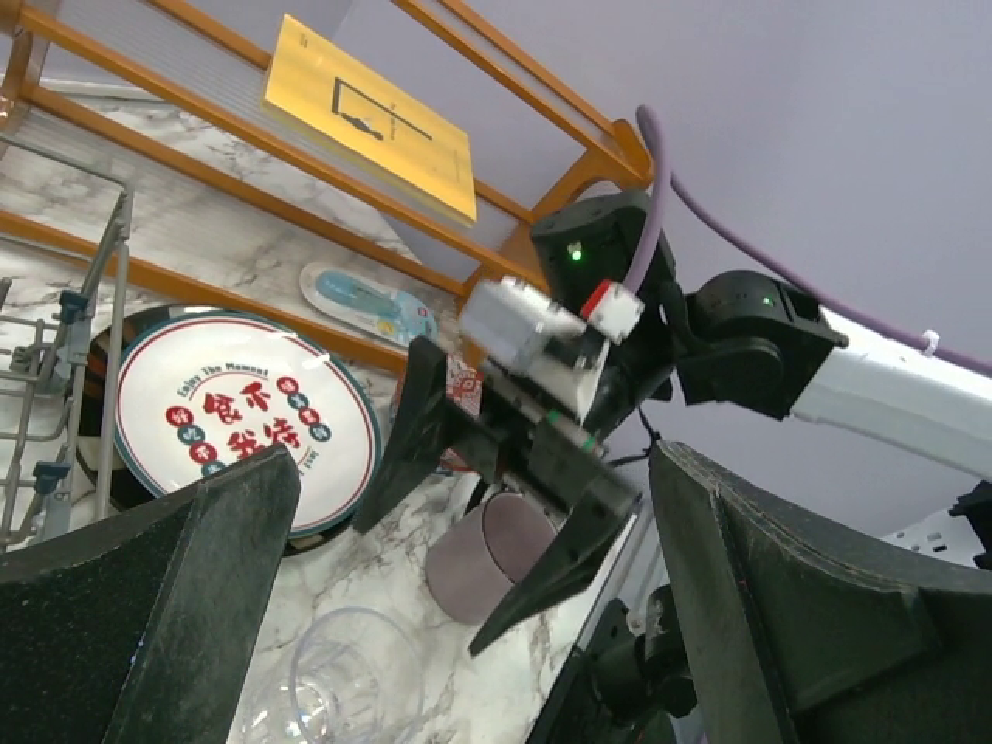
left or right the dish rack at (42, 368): Left.
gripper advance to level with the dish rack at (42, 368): 163mm.
